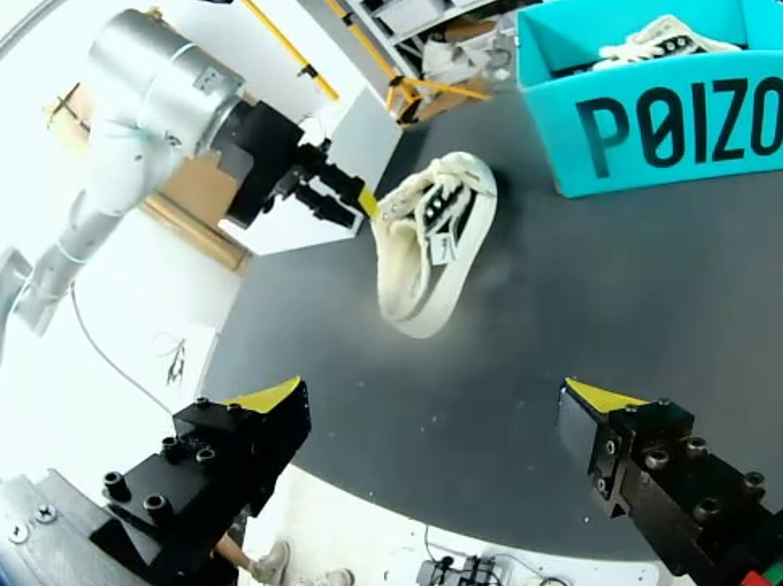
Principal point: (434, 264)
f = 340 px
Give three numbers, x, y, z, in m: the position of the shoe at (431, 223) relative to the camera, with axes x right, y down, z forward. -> [-0.003, -0.047, 0.376]
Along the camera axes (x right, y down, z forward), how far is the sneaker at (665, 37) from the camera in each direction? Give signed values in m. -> [0.307, -0.303, 0.297]
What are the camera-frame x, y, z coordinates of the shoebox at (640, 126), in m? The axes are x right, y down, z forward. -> [0.201, -0.136, 0.269]
